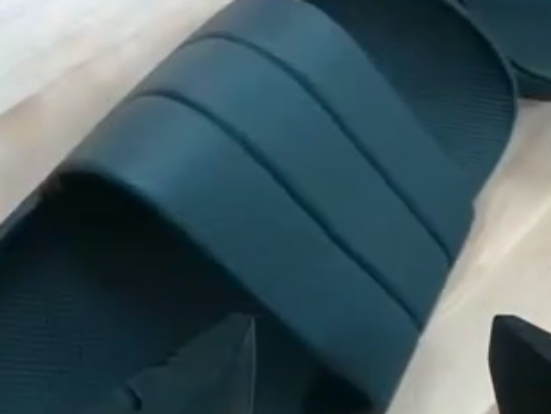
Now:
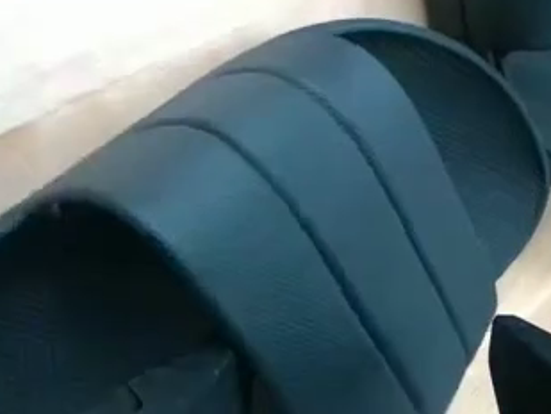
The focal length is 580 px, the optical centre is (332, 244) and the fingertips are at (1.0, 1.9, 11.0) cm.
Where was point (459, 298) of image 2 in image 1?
[437, 219]
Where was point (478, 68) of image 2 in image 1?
out of view
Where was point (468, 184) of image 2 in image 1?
[437, 111]
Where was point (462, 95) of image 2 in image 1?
[419, 26]
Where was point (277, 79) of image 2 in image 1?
[232, 43]
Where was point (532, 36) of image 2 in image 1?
out of view
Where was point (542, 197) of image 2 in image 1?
[513, 110]
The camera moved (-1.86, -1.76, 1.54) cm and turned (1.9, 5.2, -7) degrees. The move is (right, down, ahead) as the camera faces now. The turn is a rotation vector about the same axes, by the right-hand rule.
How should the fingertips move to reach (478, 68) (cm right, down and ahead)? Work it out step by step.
In image 1: out of view, so can't triangulate
Depth ~ 15.6 cm
Right of the camera = (x - centre x) * depth / focal length = (478 - 332) * 15.6 / 580 = 3.9 cm
Down from the camera = (y - centre y) * depth / focal length = (68 - 244) * 15.6 / 580 = -4.7 cm
From the fingertips = (right, down, depth) - fingertips = (3.9, -4.7, 15.6) - (1.0, 1.9, 11.0) = (2.9, -6.6, 4.6) cm
Between the fingers? no
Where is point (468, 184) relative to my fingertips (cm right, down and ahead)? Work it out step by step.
In image 1: (437, 111)
Lens distortion: small
With the camera's turn undone = (437, 111) rotated by (-1.9, -5.2, 7) degrees = (397, 143)
Disparity in x = 397 - 468 = -71 px
Pixels from centre = 397 - 332 = 65 px
Depth = (focal length * move right - pixels from centre * move ahead) / disparity = (580 * (-1.86) - 65 * 1.54) / (-71) = (-1078.8 - 100.1) / (-71) = -1178.9 / (-71) = 16.6 cm
Right of the camera = (x - centre x) * depth / focal length = (468 - 332) * 16.6 / 580 = 3.9 cm
Down from the camera = (y - centre y) * depth / focal length = (184 - 244) * 16.6 / 580 = -1.7 cm
From the fingertips = (right, down, depth) - fingertips = (3.9, -1.7, 16.6) - (1.0, 1.9, 11.0) = (2.9, -3.6, 5.6) cm
Between the fingers? no
